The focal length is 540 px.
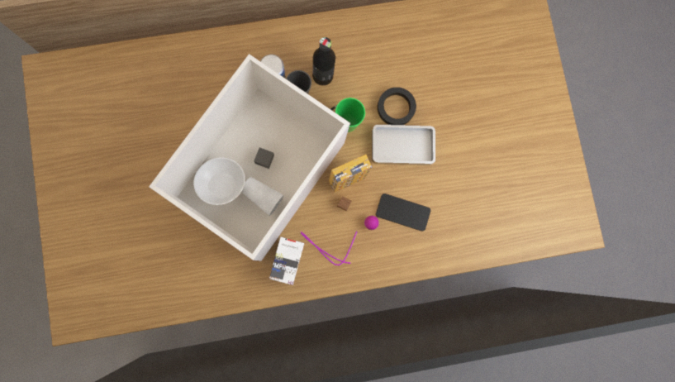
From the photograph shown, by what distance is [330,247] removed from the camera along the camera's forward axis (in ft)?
4.91

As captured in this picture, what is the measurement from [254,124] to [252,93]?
0.281ft

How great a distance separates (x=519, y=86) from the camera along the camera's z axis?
5.209 ft

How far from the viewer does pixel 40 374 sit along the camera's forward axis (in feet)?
7.11

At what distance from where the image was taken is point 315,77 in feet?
4.97

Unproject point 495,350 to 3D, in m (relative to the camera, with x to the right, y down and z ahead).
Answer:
(0.335, 0.337, 1.156)

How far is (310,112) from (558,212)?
75.5 cm

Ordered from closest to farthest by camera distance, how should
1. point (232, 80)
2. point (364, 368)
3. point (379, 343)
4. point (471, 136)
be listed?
point (364, 368)
point (232, 80)
point (379, 343)
point (471, 136)

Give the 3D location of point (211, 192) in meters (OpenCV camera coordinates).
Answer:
(-0.338, 0.003, 1.461)

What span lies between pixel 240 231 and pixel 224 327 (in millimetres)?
891

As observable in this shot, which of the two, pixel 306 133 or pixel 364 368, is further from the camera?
pixel 306 133

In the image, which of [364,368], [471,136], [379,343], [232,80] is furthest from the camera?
[471,136]

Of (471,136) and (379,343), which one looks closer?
(379,343)

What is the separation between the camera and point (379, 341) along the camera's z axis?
4.917ft

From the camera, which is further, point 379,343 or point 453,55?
point 453,55

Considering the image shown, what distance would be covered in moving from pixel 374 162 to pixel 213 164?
443mm

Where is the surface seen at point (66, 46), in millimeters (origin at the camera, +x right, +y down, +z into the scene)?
(-831, -442, 1662)

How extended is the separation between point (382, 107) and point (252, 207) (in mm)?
458

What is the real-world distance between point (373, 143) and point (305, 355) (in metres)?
0.61

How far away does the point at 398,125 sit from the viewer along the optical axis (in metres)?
1.54

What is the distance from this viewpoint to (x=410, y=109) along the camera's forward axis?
1.54m

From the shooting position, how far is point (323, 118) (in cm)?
139.5

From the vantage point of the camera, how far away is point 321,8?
1715mm
